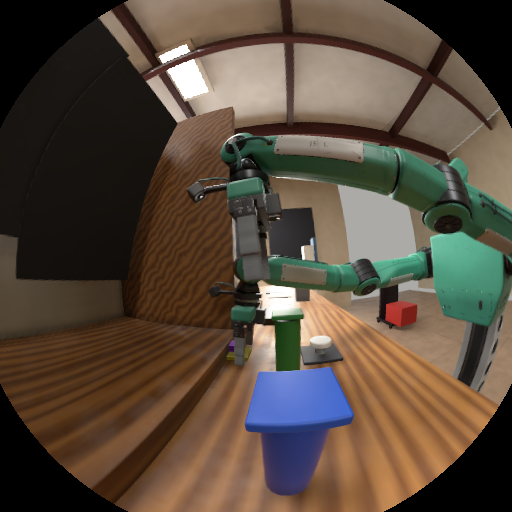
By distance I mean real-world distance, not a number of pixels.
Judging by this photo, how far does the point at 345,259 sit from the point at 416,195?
187.88 inches

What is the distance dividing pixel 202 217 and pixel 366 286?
1.795 ft

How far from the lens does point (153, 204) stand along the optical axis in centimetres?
55.9

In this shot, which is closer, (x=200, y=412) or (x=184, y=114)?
(x=200, y=412)

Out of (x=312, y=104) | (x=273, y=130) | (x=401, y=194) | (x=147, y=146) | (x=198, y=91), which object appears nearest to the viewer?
(x=401, y=194)

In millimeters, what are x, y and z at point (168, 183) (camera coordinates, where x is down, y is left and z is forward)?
(-276, 333, 558)

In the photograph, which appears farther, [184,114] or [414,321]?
[184,114]

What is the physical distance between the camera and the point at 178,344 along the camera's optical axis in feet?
1.145

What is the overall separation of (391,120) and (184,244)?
4561 millimetres

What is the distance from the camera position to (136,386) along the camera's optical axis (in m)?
0.160

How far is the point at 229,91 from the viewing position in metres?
1.931

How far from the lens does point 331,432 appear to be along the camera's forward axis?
0.379 feet

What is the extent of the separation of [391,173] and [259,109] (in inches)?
136.54

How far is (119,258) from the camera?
414 millimetres

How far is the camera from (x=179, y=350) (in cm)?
31.6

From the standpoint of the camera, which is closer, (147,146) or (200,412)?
(200,412)

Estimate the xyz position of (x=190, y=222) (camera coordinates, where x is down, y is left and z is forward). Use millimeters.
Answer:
(-109, 213, 526)

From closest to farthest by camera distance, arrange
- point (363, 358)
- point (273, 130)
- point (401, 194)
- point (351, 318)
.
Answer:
point (401, 194) < point (363, 358) < point (351, 318) < point (273, 130)

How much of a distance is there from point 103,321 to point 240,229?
0.653m

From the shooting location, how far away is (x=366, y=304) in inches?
158.74

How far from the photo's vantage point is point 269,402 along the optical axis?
0.065 meters

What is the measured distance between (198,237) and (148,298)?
0.979 feet

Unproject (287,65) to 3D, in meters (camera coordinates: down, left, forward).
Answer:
(-2.668, -0.441, 1.309)
